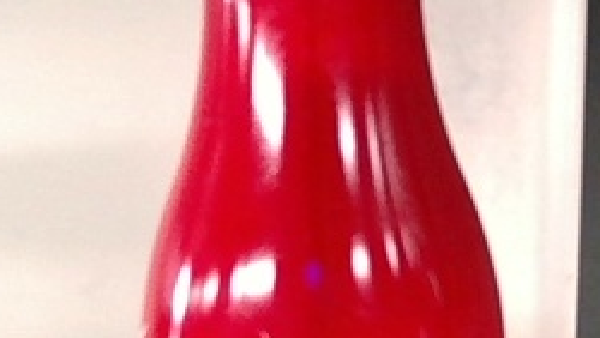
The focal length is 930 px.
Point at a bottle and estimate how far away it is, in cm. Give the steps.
Location: (320, 334)
Edges: (162, 228), (481, 228)
Apparent size = 481 - 162 = 319 px
Actual size ≈ 4.0 cm
Distance from the camera = focal length * actual size / apparent size = 930 * 4.0 / 319 = 11.7 cm
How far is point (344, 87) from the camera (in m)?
0.105
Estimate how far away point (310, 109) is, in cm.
10.5
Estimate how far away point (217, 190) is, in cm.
10.9
